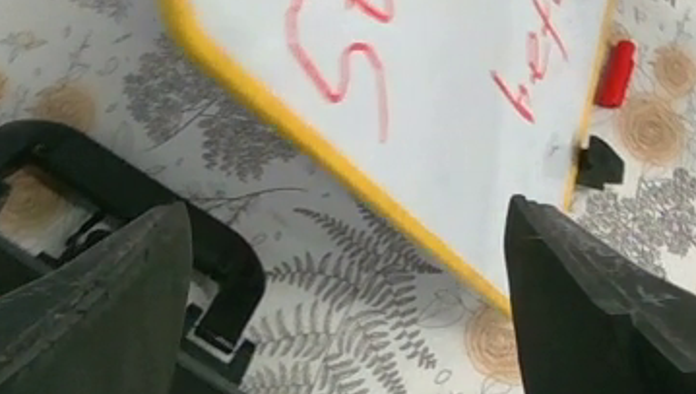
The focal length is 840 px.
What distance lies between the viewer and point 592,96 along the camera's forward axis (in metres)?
0.429

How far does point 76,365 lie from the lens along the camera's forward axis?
0.302ft

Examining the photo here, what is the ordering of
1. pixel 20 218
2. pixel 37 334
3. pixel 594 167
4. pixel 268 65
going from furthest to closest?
1. pixel 594 167
2. pixel 20 218
3. pixel 268 65
4. pixel 37 334

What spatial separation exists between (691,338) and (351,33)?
0.565 ft

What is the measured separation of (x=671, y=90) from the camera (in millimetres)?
468

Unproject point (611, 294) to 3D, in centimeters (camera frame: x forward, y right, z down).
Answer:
(9.7, 3.0, 1.1)

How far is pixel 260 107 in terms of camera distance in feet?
0.698

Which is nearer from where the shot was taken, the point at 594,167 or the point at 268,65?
the point at 268,65

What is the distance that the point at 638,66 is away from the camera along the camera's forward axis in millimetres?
467

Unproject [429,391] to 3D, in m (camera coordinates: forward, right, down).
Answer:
(0.403, 0.039, 0.090)

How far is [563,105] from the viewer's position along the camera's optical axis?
1.293ft

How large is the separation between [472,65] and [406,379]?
16.5 cm

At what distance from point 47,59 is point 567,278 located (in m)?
0.351

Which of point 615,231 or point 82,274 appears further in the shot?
point 615,231

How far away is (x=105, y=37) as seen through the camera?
409 millimetres

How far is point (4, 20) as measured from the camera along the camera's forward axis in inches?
15.80

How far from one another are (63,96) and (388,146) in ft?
0.669

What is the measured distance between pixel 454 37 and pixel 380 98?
0.054m

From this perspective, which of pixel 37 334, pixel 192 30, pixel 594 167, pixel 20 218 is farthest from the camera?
pixel 594 167

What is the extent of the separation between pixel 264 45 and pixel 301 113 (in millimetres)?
24

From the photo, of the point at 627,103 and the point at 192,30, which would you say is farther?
the point at 627,103

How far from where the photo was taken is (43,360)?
3.25 inches

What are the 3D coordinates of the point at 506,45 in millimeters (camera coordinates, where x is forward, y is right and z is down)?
(334, 65, -62)
